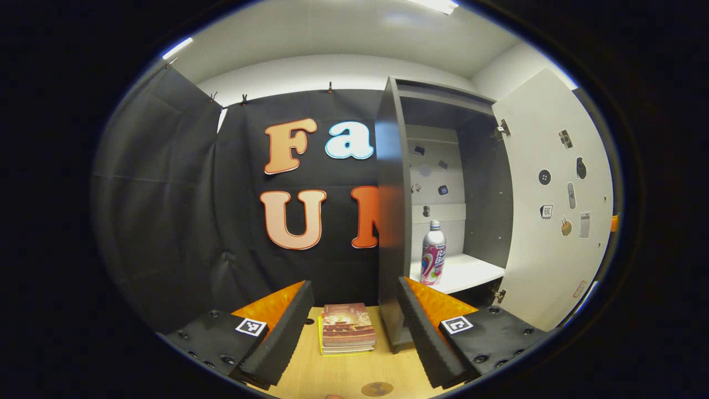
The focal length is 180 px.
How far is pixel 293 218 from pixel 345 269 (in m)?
0.363

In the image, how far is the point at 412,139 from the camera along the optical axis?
66.0 centimetres

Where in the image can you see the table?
(333,371)

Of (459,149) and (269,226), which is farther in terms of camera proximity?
(269,226)

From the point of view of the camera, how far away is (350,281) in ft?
2.524

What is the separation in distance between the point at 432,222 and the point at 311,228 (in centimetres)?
54.0

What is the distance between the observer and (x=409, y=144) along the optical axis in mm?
659

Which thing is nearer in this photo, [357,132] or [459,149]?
[459,149]

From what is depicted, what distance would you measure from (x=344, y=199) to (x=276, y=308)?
70.4cm

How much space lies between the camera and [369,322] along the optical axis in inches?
18.44

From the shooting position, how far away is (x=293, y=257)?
0.782 meters

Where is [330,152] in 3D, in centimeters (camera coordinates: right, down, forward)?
(-10.9, -27.1, 81.7)

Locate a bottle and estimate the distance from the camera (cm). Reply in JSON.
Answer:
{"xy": [432, 252], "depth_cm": 40.6}

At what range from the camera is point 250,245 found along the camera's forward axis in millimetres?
791

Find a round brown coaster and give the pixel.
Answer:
(377, 389)

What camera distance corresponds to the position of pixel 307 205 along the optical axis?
2.589 ft

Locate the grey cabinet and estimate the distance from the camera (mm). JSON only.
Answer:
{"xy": [390, 183], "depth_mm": 441}

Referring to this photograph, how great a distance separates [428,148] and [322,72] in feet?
3.805

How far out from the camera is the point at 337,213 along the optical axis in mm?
787

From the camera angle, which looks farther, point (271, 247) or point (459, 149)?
point (271, 247)

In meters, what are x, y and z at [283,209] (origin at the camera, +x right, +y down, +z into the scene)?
(-0.332, 0.037, 0.790)
